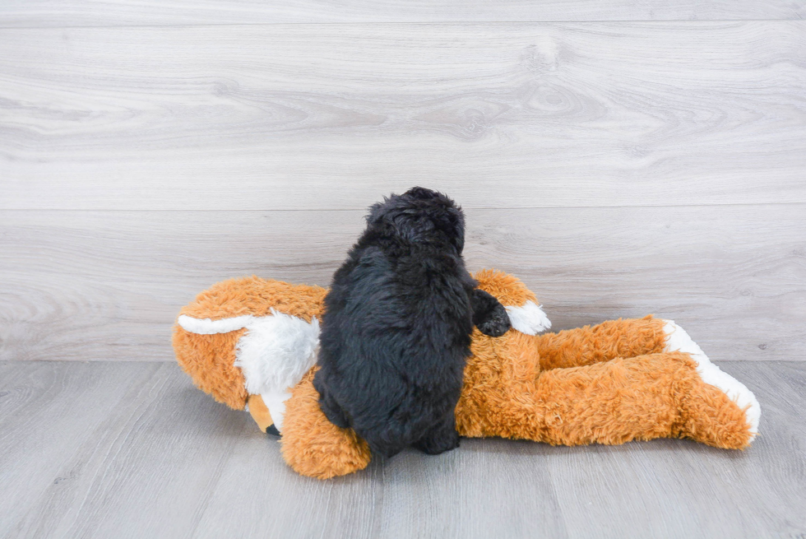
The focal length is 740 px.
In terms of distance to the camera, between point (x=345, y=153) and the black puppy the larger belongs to point (x=345, y=153).
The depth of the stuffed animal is 78.6 centimeters.
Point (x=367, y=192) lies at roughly 90.4 centimeters from the camera.
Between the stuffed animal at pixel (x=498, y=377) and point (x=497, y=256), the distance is 19.0 centimeters.
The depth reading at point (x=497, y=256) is 92.3 centimeters.
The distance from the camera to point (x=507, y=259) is 92.4 centimeters.
